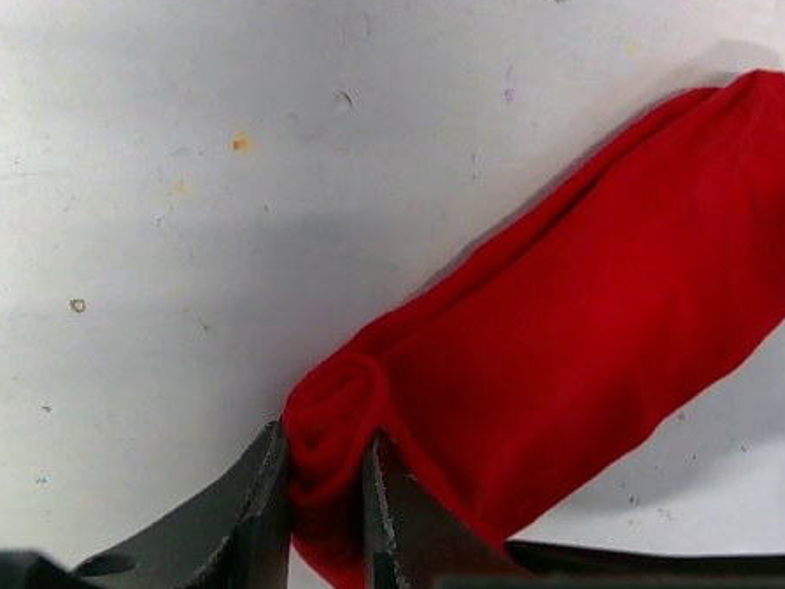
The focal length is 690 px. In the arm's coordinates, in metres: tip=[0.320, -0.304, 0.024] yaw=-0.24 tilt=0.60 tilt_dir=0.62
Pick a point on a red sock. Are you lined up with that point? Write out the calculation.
Red sock: pixel (538, 363)
Going straight down, the gripper lands at: (331, 440)
Gap right in the picture ≈ 0.057 m
Gap up in the picture ≈ 0.007 m
Picture right, in the arm's axes = (cos(yaw), sin(yaw)) = (cos(-0.24), sin(-0.24)) = (0.971, -0.238)
Picture up, in the arm's axes = (-sin(yaw), cos(yaw)) = (0.238, 0.971)
Move = gap right × picture right + gap up × picture up = 0.057 × (0.971, -0.238) + 0.007 × (0.238, 0.971) = (0.057, -0.007) m
New position = tip + move = (0.320, -0.304) + (0.057, -0.007) = (0.377, -0.311) m
Length of the move = √(0.057² + (-0.007)²) = 0.057 m
Lined up (within 0.02 m)? 0.057 ≥ 0.02, so no
